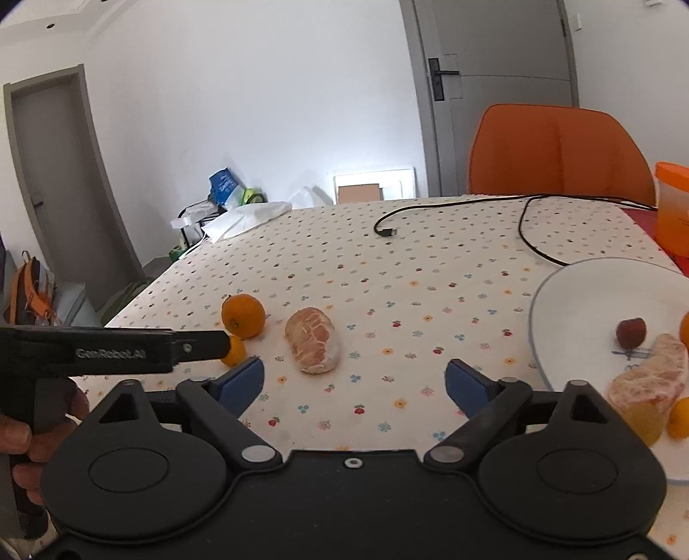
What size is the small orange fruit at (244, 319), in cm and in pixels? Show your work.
True size ≈ 3.9 cm
Edge pixels: (237, 294), (250, 337)
Apparent size = sqrt((250 - 237)^2 + (337 - 294)^2) = 45 px
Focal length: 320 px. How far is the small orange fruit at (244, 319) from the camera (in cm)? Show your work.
Distance from the camera = focal length * true size / apparent size = 320 * 3.9 / 45 = 27.7 cm
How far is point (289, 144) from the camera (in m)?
1.757
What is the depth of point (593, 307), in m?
0.202
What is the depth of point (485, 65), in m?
1.243
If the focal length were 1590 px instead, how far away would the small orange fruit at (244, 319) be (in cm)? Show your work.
Distance from the camera = focal length * true size / apparent size = 1590 * 3.9 / 45 = 137.8 cm
